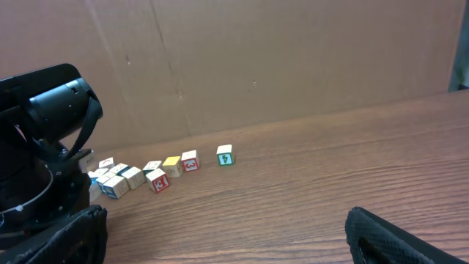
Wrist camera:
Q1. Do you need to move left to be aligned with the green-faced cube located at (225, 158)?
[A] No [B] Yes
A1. B

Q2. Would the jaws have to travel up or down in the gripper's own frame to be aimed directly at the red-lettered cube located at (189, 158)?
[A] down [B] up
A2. A

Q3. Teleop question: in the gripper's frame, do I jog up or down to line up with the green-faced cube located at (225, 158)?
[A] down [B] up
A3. A

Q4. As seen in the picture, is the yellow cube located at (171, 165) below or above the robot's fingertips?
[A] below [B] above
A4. B

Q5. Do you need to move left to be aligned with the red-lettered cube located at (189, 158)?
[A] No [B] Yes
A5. B

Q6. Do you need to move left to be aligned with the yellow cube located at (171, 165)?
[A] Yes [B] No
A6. A

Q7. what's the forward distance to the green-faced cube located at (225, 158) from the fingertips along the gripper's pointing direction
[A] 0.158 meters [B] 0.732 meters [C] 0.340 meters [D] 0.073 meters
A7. C

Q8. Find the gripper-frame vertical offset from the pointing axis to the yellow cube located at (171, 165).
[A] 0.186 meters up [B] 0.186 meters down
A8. B

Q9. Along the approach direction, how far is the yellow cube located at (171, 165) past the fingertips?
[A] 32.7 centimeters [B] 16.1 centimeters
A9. A

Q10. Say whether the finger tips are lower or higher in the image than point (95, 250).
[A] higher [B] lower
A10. A

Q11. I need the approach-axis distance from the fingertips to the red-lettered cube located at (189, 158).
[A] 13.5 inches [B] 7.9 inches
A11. A

